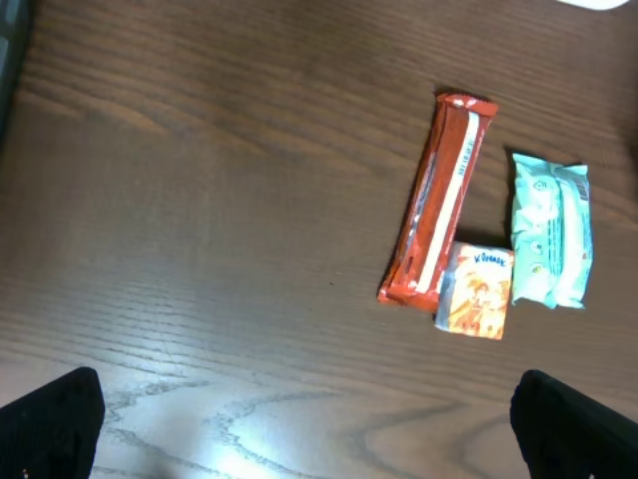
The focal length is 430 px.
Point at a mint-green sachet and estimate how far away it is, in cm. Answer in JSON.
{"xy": [550, 212], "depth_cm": 34.2}
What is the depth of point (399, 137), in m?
0.36
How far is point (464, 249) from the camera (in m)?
0.34
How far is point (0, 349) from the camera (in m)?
0.31
